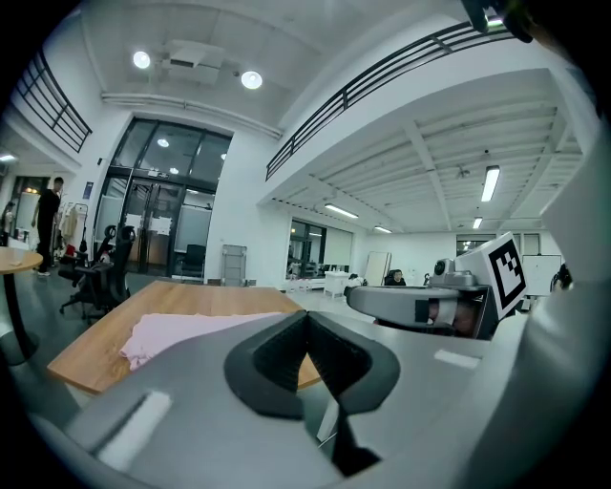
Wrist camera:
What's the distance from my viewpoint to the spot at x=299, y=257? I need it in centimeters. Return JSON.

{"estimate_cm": 532}

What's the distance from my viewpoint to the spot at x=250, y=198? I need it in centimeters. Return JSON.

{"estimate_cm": 395}

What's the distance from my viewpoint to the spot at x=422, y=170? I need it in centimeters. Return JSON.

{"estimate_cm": 183}

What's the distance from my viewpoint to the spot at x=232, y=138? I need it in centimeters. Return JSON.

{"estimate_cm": 370}

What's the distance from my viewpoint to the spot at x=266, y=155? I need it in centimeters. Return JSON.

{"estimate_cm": 414}

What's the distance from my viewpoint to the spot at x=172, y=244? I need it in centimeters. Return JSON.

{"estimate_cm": 305}

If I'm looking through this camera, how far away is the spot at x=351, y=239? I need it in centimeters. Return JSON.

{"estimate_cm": 670}

